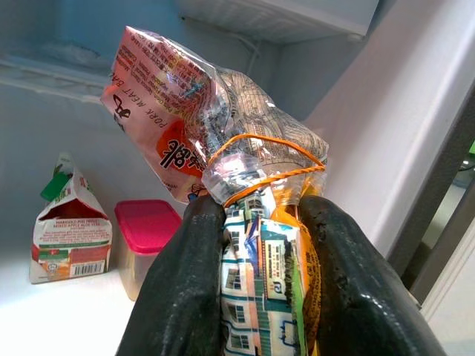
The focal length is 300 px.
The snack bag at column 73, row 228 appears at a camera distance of 269 millimetres.
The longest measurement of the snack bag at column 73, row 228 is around 102 millimetres.
